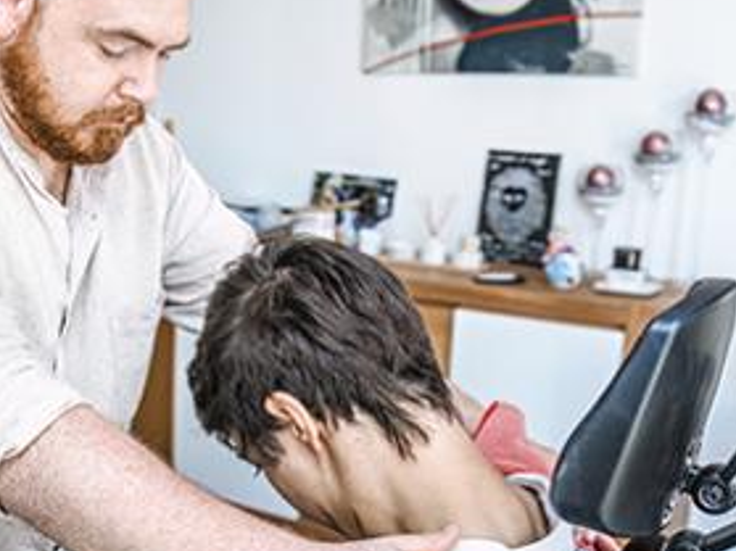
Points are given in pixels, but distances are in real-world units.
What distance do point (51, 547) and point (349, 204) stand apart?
2563mm

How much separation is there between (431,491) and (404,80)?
9.26ft

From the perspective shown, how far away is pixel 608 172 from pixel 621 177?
0.25 ft

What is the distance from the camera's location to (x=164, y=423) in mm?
3835

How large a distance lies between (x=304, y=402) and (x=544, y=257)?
261 cm

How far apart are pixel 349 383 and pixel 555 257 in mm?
2386

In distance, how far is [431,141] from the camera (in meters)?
3.71

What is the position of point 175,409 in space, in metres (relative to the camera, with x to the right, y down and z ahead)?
(-0.64, 0.45, 3.76)

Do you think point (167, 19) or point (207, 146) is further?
point (207, 146)

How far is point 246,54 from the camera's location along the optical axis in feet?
12.9

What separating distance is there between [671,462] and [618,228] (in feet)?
8.66

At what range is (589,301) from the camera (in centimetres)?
309

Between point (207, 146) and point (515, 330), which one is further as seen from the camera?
point (207, 146)

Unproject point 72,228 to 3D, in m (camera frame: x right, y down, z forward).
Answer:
(-0.34, -0.06, 1.29)

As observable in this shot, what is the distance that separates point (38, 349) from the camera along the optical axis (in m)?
1.26

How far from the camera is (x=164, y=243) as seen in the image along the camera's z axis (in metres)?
1.47

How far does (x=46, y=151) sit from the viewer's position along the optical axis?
122cm

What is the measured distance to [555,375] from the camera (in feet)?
10.2

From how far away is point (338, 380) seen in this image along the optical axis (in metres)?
0.98

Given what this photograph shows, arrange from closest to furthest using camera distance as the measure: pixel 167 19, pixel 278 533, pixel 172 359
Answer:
pixel 278 533
pixel 167 19
pixel 172 359

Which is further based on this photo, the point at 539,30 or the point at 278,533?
the point at 539,30

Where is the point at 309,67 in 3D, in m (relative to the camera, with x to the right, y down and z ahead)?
(-0.20, -0.68, 3.86)

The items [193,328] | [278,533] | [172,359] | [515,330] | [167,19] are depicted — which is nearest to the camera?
[278,533]
